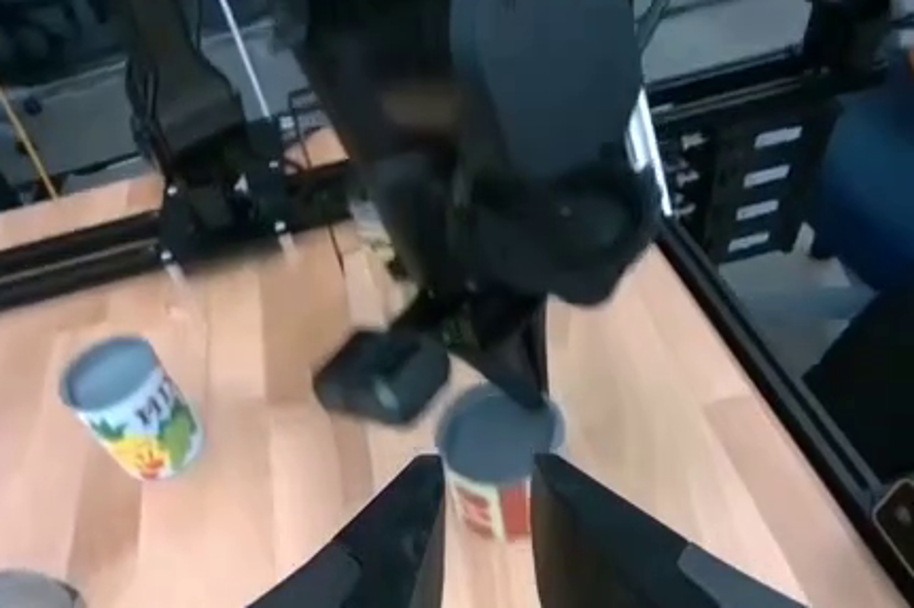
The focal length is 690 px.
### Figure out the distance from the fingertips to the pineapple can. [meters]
0.383

